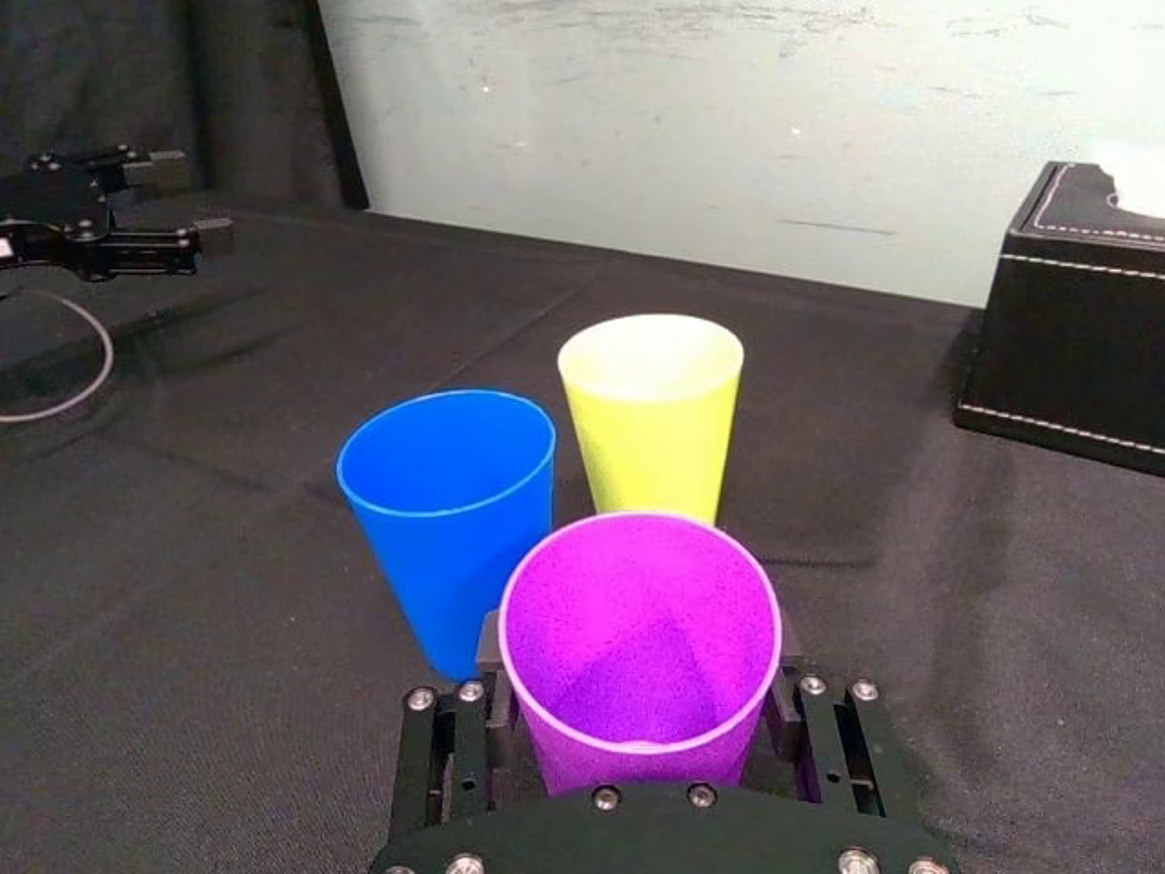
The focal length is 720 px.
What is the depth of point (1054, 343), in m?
0.299
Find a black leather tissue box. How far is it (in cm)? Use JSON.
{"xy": [1074, 319], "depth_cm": 29.0}
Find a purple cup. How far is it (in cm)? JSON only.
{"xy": [638, 638], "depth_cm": 19.2}
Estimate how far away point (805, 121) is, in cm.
69.2
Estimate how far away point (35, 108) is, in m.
0.691
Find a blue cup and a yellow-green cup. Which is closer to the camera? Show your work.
Blue cup: pixel (450, 512), depth ≈ 18.3 cm
Yellow-green cup: pixel (648, 416), depth ≈ 22.4 cm
Comparison: 18.3 < 22.4
Answer: blue cup
